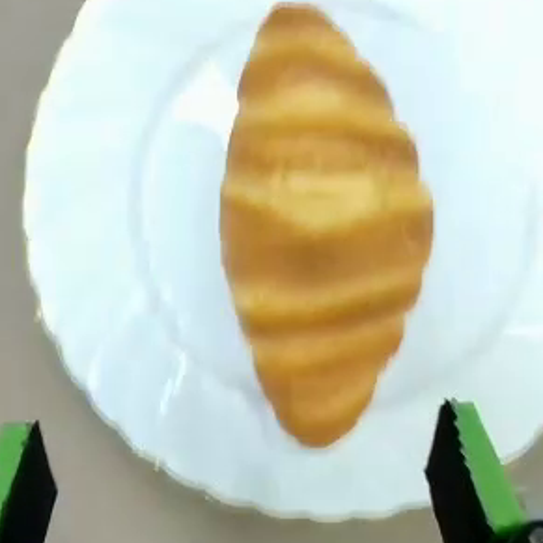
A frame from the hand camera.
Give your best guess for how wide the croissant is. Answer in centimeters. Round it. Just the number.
7

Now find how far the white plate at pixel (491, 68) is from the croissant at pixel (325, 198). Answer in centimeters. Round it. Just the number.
9

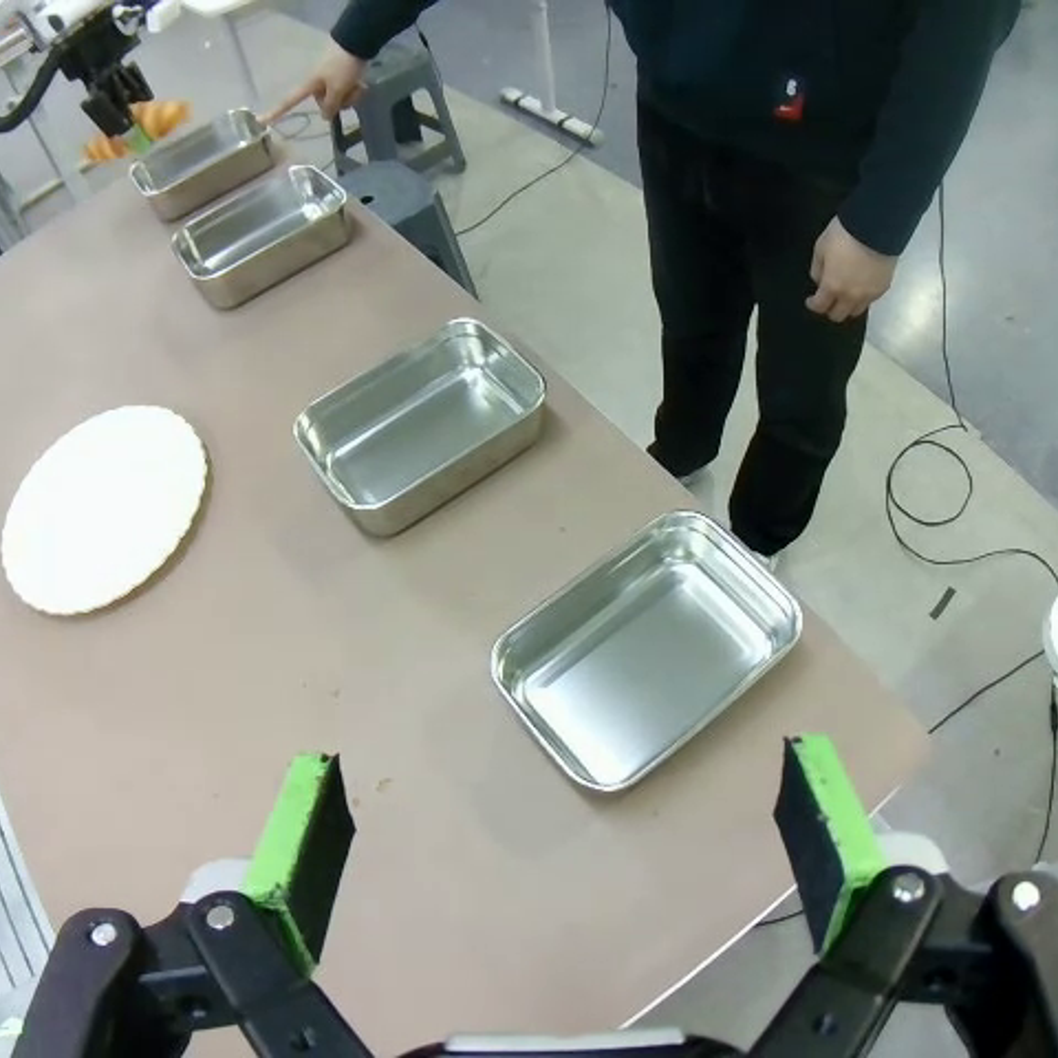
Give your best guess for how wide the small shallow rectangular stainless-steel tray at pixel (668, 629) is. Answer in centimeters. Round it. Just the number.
13

